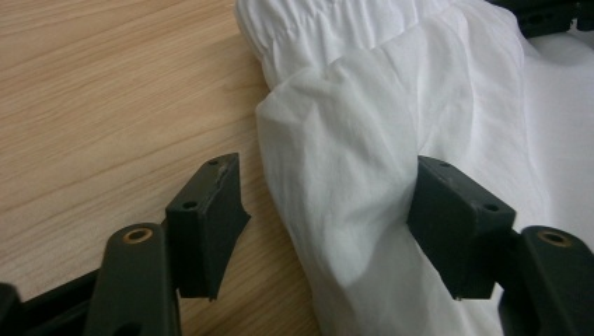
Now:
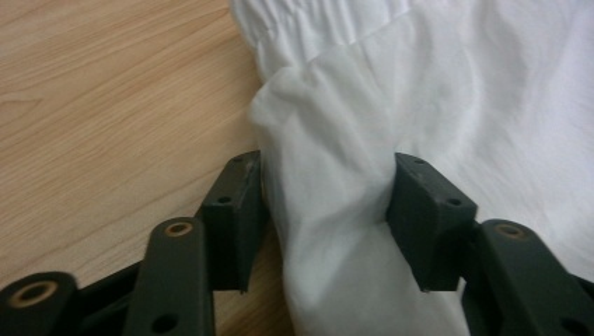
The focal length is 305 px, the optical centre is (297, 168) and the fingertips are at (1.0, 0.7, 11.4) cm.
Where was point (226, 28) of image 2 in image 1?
[198, 8]
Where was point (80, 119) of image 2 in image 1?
[32, 81]
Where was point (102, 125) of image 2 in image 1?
[57, 89]
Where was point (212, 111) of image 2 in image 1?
[178, 86]
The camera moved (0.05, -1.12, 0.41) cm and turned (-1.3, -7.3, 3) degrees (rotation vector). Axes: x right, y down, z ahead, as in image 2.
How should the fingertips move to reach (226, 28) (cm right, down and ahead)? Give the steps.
Match in image 1: (198, 8)
Lens distortion: small
With the camera's turn undone = (198, 8) rotated by (1.3, 7.3, -3) degrees = (230, 9)
Disparity in y = 9 - 28 = -19 px
Pixels from centre = 9 - 168 = -159 px
Depth = (focal length * move down - pixels from centre * move ahead) / disparity = (305 * (-1.12) - (-159) * 0.41) / (-19) = (-341.6 - (-65.19)) / (-19) = -276.41 / (-19) = 14.5 cm
Right of the camera = (x - centre x) * depth / focal length = (226 - 297) * 14.5 / 305 = -3.4 cm
Down from the camera = (y - centre y) * depth / focal length = (28 - 168) * 14.5 / 305 = -6.7 cm
Offset = (right, down, depth) - fingertips = (-3.4, -6.7, 14.5) - (1.0, 0.7, 11.4) = (-4.4, -7.4, 3.1) cm
Between the fingers? no
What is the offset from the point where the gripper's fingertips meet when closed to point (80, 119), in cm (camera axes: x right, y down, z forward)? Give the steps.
Match in image 1: (32, 81)
Lens distortion: small
With the camera's turn undone = (32, 81) rotated by (1.3, 7.3, -3) degrees = (89, 94)
Disparity in y = 94 - 119 = -25 px
Pixels from centre = 94 - 168 = -74 px
Depth = (focal length * move down - pixels from centre * move ahead) / disparity = (305 * (-1.12) - (-74) * 0.41) / (-25) = (-341.6 - (-30.34)) / (-25) = -311.26 / (-25) = 12.5 cm
Right of the camera = (x - centre x) * depth / focal length = (80 - 297) * 12.5 / 305 = -8.9 cm
Down from the camera = (y - centre y) * depth / focal length = (119 - 168) * 12.5 / 305 = -2.0 cm
Offset = (right, down, depth) - fingertips = (-8.9, -2.0, 12.5) - (1.0, 0.7, 11.4) = (-9.9, -2.7, 1.1) cm
Between the fingers? no
